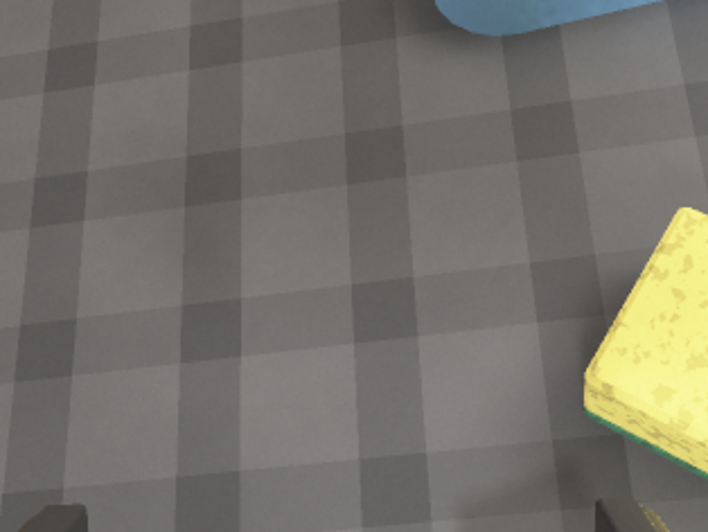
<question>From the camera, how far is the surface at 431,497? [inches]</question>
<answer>Looks like 10.5 inches.</answer>
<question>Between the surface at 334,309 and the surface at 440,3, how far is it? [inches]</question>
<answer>About 4.5 inches, straight-line.</answer>
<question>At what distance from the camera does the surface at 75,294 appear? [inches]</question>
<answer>The surface at 75,294 sits about 12.6 inches away.</answer>
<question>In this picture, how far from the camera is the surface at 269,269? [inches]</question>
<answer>The camera is 12.1 inches from the surface at 269,269.</answer>
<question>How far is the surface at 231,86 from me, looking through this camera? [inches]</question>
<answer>The depth is 13.4 inches.</answer>
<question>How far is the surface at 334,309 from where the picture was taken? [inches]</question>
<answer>Looks like 11.7 inches.</answer>
